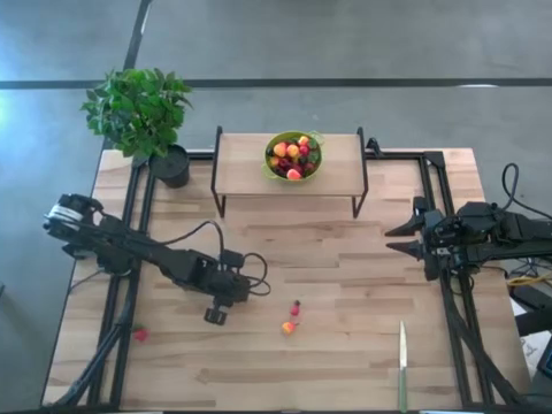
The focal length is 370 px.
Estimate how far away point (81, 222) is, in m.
0.697
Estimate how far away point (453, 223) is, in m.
0.796
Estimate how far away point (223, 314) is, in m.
0.895
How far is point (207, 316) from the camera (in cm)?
90.4
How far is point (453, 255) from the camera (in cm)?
92.3
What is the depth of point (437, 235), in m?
0.745
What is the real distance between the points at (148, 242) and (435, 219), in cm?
58.1
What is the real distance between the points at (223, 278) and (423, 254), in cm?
43.6
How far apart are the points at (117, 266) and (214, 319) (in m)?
0.266
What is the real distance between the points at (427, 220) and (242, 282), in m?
0.419
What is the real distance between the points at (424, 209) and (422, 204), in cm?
1.4
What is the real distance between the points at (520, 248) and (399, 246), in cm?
32.4
